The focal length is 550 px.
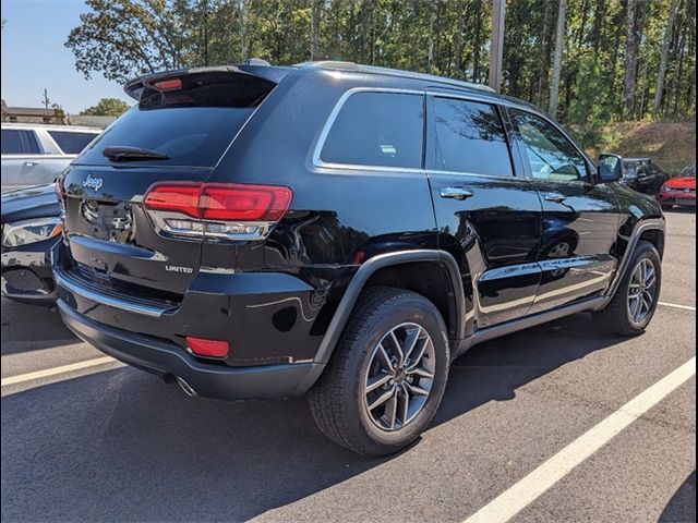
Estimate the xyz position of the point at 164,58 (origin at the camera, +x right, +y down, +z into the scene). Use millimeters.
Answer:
(-1313, -1445, 3920)

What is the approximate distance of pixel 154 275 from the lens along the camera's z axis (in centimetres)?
234

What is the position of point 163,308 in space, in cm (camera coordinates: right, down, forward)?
(-78, 20, 231)

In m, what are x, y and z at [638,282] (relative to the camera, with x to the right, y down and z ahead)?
(2.43, 0.18, 4.63)

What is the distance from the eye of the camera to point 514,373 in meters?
3.85

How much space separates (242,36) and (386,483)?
3926 mm

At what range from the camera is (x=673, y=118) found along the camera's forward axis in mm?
17203

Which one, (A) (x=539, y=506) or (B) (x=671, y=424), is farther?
(B) (x=671, y=424)

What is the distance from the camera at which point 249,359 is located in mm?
2242

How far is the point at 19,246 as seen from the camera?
4.02 m

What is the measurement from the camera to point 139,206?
7.72ft

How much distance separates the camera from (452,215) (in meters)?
2.89

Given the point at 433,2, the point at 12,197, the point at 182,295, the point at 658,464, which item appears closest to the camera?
the point at 182,295

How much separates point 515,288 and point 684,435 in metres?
1.19

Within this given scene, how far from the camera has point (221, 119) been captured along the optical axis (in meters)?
2.47

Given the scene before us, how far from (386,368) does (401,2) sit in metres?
6.72

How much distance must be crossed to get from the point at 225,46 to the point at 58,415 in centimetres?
285

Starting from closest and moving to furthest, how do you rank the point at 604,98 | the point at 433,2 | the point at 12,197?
the point at 12,197 < the point at 433,2 < the point at 604,98

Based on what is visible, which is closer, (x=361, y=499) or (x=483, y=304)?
(x=361, y=499)

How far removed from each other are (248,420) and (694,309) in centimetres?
473

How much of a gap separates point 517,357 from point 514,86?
12.5ft

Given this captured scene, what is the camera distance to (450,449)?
2.83 meters

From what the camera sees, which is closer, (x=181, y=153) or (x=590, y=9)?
(x=181, y=153)
